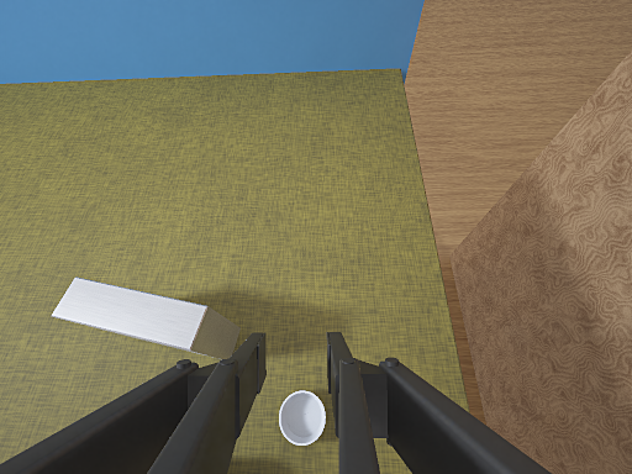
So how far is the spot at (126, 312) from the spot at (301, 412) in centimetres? 15 cm
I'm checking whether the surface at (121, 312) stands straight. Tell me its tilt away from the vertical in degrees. 90°
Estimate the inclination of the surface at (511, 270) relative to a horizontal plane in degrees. 90°
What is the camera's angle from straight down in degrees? 28°
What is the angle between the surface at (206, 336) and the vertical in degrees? 0°
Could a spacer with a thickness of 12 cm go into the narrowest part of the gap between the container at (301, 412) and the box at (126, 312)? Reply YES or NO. NO
